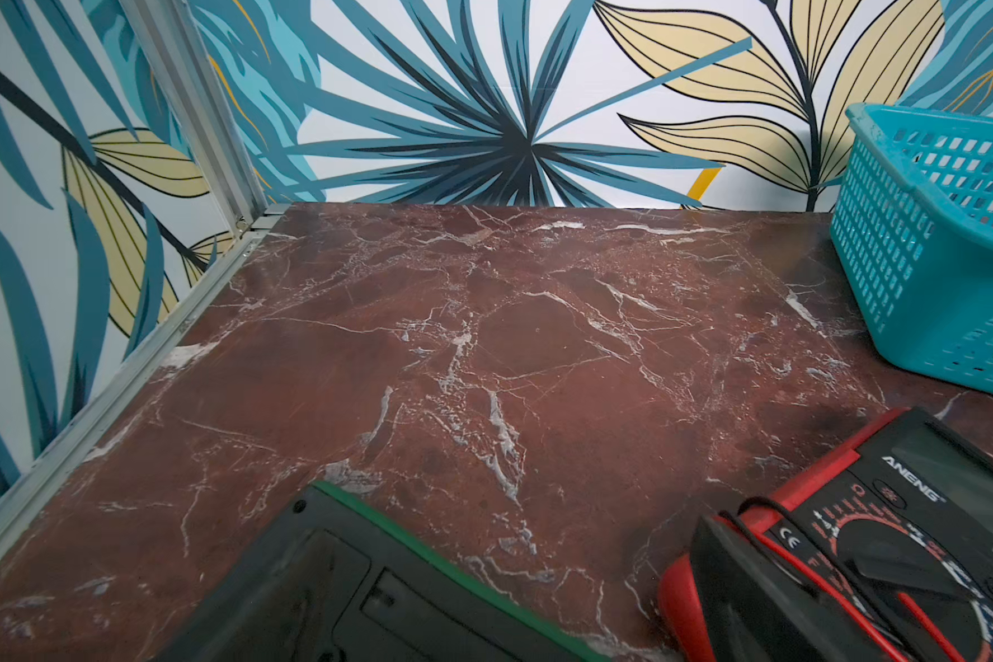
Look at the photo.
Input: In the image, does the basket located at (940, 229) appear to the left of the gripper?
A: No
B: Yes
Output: A
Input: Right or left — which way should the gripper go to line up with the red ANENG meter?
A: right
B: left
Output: A
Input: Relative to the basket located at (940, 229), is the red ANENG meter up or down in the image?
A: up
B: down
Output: B
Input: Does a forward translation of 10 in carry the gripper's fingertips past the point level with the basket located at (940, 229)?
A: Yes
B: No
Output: A
